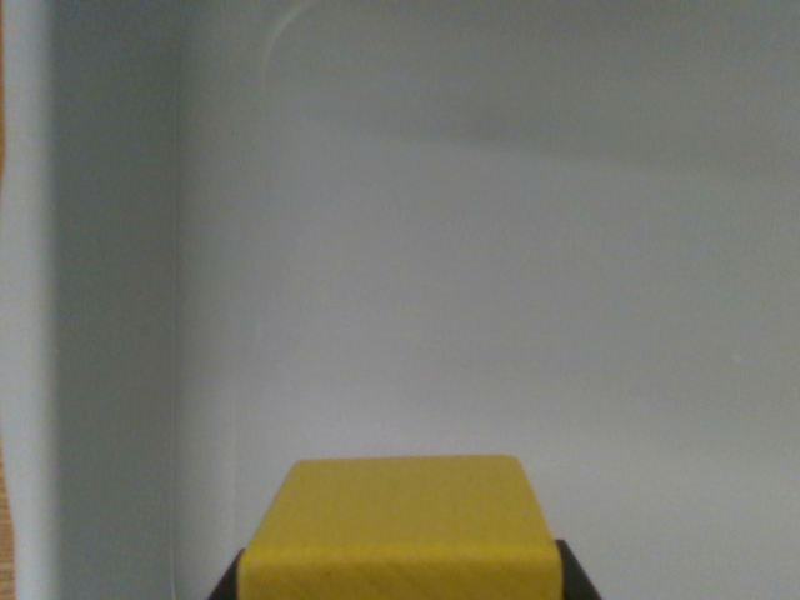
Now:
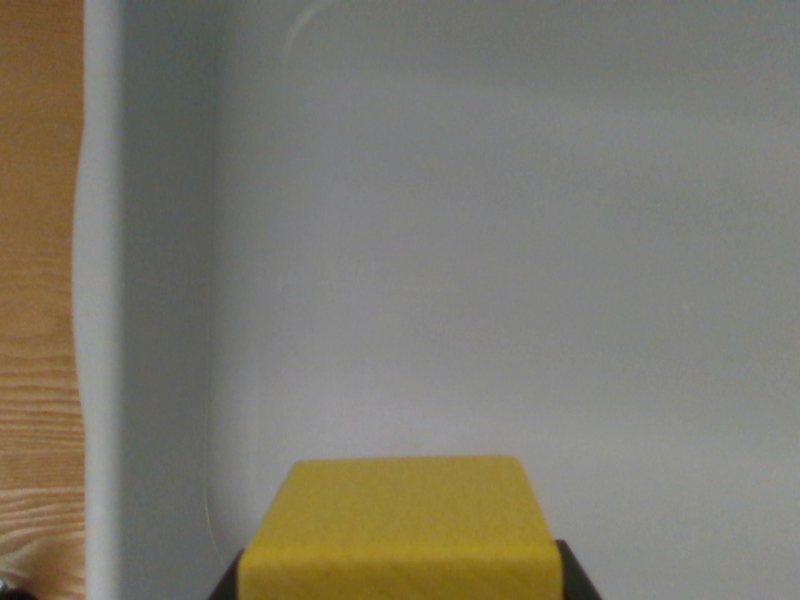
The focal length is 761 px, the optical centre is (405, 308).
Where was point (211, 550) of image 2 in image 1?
out of view
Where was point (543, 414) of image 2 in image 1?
[570, 486]
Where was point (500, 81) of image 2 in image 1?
[520, 94]
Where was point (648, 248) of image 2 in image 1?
[695, 291]
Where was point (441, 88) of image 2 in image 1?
[450, 102]
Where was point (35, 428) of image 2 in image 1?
out of view
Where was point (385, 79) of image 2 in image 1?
[383, 91]
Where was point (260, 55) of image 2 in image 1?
[234, 64]
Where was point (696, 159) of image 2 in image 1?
[754, 186]
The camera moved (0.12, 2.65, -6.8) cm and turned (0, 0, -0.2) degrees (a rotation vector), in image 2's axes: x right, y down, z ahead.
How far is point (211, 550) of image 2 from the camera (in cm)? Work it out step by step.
In image 1: out of view, so can't triangulate
Depth by eye ~ 46.0 cm
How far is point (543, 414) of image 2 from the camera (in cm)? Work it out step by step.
In image 1: (570, 486)
Lens distortion: small
Without the rotation = (570, 486) rotated by (0, 0, 0.2) degrees = (569, 487)
Disparity in y = 487 - 414 = 73 px
Pixels from centre = 487 - 308 = 179 px
Depth = (focal length * move down - pixels from centre * move ahead) / disparity = (761 * 2.65 - 179 * (-6.8)) / 73 = (2016.65 - (-1217.2)) / 73 = 3233.85 / 73 = 44.3 cm
